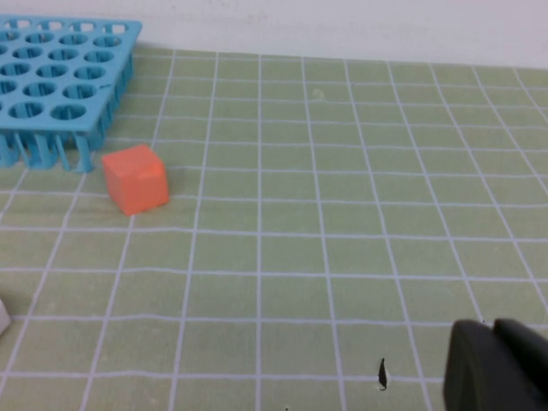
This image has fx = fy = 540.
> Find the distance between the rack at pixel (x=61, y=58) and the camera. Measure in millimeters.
535 millimeters or so.
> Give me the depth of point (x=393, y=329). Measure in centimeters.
Looks like 35.5 centimeters.
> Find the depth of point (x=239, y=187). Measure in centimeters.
Maybe 45.8 centimeters.
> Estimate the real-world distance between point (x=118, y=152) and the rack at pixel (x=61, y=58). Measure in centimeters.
I get 17.7 centimeters.
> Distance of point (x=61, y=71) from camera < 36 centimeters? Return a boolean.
false
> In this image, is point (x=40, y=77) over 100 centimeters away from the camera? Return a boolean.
false
